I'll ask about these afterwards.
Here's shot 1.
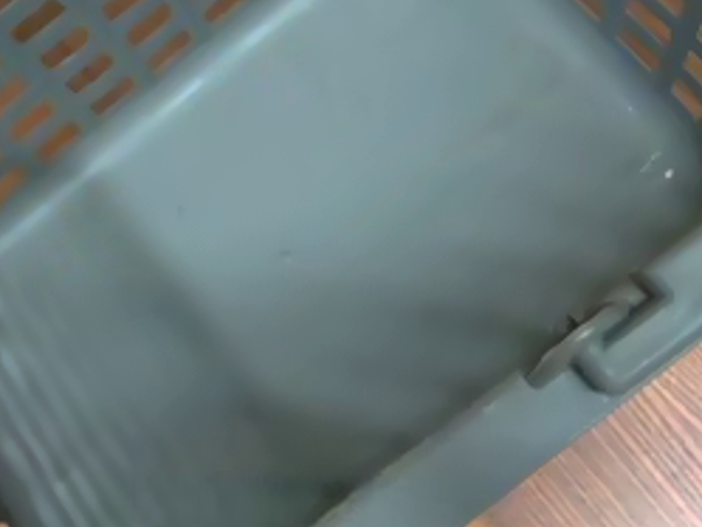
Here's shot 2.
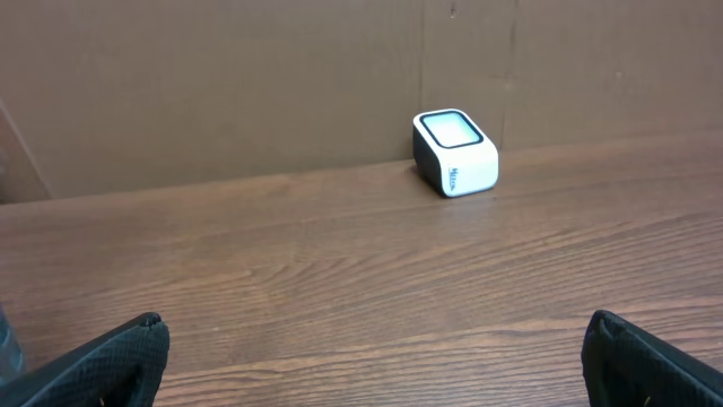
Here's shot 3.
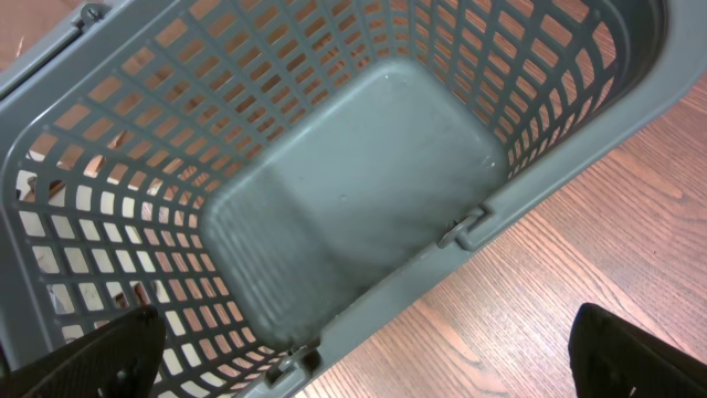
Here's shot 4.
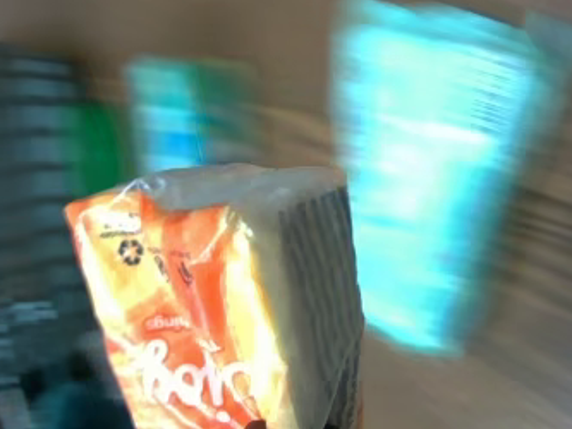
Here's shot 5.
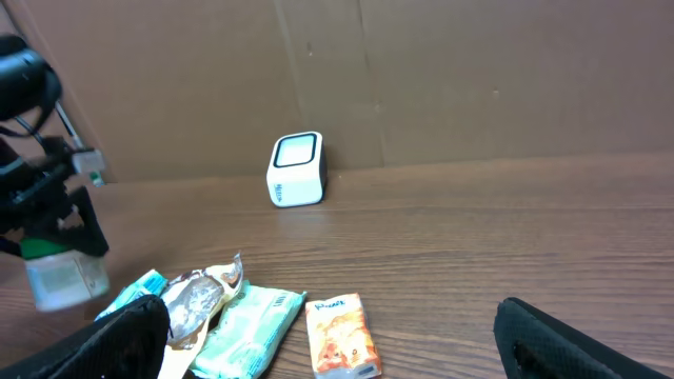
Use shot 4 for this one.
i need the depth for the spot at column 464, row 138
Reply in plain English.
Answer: It's 182 millimetres away.
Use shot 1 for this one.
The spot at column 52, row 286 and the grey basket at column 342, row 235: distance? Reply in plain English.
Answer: Around 156 millimetres, point to point.
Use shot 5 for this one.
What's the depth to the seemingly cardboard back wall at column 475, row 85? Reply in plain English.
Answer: 530 millimetres.
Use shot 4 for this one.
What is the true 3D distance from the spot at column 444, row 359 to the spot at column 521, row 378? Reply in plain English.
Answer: The distance is about 37 millimetres.
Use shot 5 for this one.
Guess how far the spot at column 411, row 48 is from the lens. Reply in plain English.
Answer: Depth: 536 millimetres.
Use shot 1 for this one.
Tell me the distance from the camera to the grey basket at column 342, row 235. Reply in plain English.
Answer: It's roughly 454 millimetres from the lens.
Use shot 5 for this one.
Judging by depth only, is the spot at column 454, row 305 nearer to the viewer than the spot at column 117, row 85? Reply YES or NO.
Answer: YES.
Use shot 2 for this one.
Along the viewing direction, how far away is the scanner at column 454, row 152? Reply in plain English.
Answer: It's about 489 millimetres away.
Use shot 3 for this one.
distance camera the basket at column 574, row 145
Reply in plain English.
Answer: The camera is 157 millimetres from the basket at column 574, row 145.
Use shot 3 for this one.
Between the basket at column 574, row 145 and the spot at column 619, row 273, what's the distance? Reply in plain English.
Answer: Somewhere around 311 millimetres.
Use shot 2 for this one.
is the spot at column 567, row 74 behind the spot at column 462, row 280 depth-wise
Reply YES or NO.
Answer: YES.
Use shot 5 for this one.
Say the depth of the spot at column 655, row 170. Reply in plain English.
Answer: Maybe 443 millimetres.
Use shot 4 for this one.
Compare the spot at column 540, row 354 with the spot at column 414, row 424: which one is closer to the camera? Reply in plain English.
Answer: The closer one is the spot at column 540, row 354.
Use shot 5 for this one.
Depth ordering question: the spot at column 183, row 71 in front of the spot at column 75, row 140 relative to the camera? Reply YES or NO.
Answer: YES.
